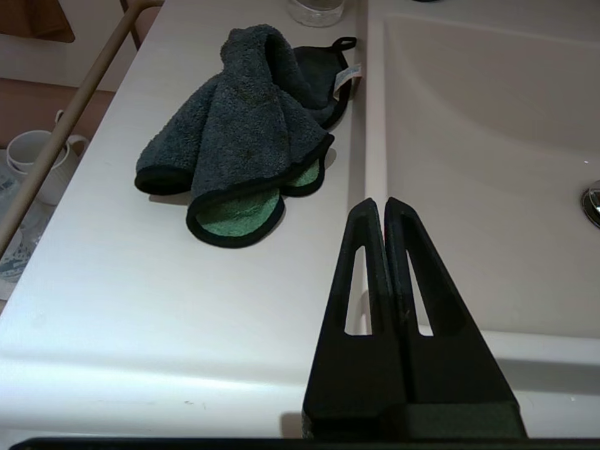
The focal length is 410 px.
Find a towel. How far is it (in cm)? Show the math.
Pixel: (244, 132)
Edge pixels: (202, 84), (324, 174)
Apparent span = sqrt((324 - 202)^2 + (174 - 84)^2) = 152 px
Real span: about 11.9 cm
Depth = focal length * real span / apparent span = 410 * 11.9 / 152 = 32.1 cm
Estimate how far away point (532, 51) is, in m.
0.43
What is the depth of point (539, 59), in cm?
43.9
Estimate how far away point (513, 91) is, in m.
0.46
